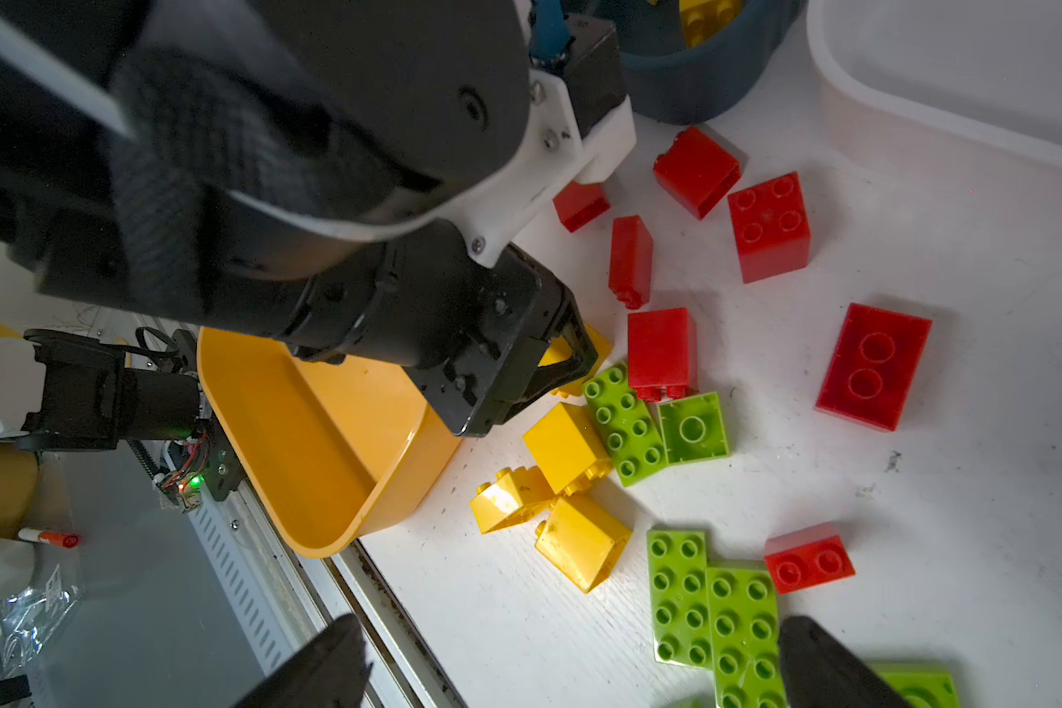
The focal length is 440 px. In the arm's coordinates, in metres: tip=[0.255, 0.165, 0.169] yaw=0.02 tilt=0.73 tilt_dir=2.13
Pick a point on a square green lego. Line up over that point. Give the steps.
Square green lego: pixel (692, 421)
Where the gripper would land: (683, 533)
Offset right in the picture ≈ 0.007 m
Offset up in the picture ≈ 0.055 m
Picture right, in the arm's axes = (cos(yaw), sin(yaw)) = (cos(0.02), sin(0.02)) = (1.000, 0.020)
Picture up, in the arm's axes = (-sin(yaw), cos(yaw)) = (-0.020, 1.000)
Move = offset right * picture right + offset up * picture up = 0.007 * (1.000, 0.020) + 0.055 * (-0.020, 1.000) = (0.006, 0.055) m
Goal = tip + move = (0.255, 0.165) + (0.006, 0.055) = (0.261, 0.220) m
Distance to move = sqrt(0.006^2 + 0.055^2) = 0.055 m
Lined up before moving (within 0.02 m)? 0.055 >= 0.02, so no
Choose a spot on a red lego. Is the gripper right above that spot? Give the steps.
Red lego: pixel (883, 337)
Where the gripper would land: (683, 533)
Offset right in the picture ≈ 0.094 m
Offset up in the picture ≈ 0.088 m
Picture right, in the arm's axes = (cos(yaw), sin(yaw)) = (cos(0.02), sin(0.02)) = (1.000, 0.020)
Picture up, in the arm's axes = (-sin(yaw), cos(yaw)) = (-0.020, 1.000)
Move = offset right * picture right + offset up * picture up = 0.094 * (1.000, 0.020) + 0.088 * (-0.020, 1.000) = (0.092, 0.090) m
Goal = tip + move = (0.255, 0.165) + (0.092, 0.090) = (0.347, 0.255) m
Distance to move = sqrt(0.092^2 + 0.090^2) = 0.129 m
Lined up (within 0.02 m)? 0.129 >= 0.02, so no
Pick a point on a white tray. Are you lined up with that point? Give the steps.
White tray: pixel (957, 83)
Where the gripper would land: (683, 533)
Offset right in the picture ≈ 0.136 m
Offset up in the picture ≈ 0.205 m
Picture right, in the arm's axes = (cos(yaw), sin(yaw)) = (cos(0.02), sin(0.02)) = (1.000, 0.020)
Picture up, in the arm's axes = (-sin(yaw), cos(yaw)) = (-0.020, 1.000)
Move = offset right * picture right + offset up * picture up = 0.136 * (1.000, 0.020) + 0.205 * (-0.020, 1.000) = (0.132, 0.208) m
Goal = tip + move = (0.255, 0.165) + (0.132, 0.208) = (0.387, 0.373) m
Distance to move = sqrt(0.132^2 + 0.208^2) = 0.246 m
Lined up (within 0.02 m)? 0.246 >= 0.02, so no
